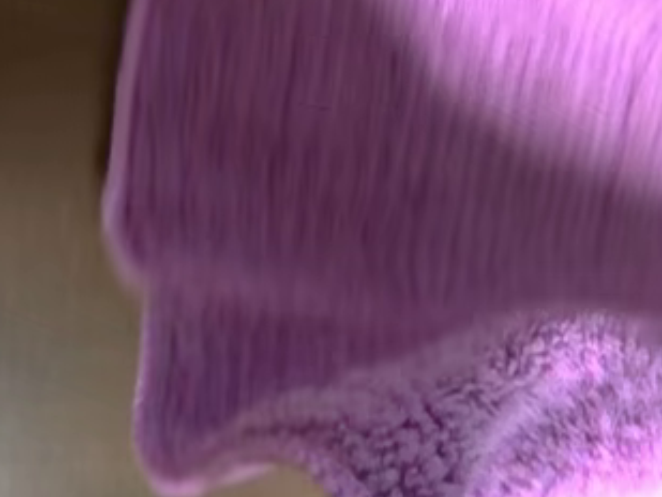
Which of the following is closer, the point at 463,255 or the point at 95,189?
the point at 95,189

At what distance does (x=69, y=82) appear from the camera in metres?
0.14

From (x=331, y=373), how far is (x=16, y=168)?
0.09 meters

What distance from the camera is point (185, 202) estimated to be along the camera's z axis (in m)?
0.16

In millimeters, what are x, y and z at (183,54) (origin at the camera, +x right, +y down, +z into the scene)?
(-31, -41, 154)

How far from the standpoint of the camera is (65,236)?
149mm

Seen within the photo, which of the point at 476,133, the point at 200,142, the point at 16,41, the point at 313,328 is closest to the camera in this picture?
the point at 16,41

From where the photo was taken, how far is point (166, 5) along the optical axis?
0.490 feet

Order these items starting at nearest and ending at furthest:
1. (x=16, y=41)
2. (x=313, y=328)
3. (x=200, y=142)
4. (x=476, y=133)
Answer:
(x=16, y=41)
(x=200, y=142)
(x=313, y=328)
(x=476, y=133)

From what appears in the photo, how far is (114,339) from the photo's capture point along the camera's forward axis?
0.521ft

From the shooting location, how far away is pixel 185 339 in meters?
0.17

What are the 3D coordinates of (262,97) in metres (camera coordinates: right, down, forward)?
(-0.015, -0.035, 0.166)

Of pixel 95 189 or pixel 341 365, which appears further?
pixel 341 365

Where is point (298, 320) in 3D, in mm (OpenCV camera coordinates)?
(-8, 18, 179)

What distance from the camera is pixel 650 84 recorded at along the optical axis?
0.779 feet

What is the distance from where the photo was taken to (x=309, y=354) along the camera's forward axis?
0.18 meters

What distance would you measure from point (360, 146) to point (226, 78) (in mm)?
40

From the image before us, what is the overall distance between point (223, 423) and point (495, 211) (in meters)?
0.10

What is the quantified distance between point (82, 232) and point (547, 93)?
142 millimetres

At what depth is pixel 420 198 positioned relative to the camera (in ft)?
0.64

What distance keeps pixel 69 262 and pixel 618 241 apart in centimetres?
18.3

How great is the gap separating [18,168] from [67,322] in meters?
0.03

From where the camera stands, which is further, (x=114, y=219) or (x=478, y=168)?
(x=478, y=168)
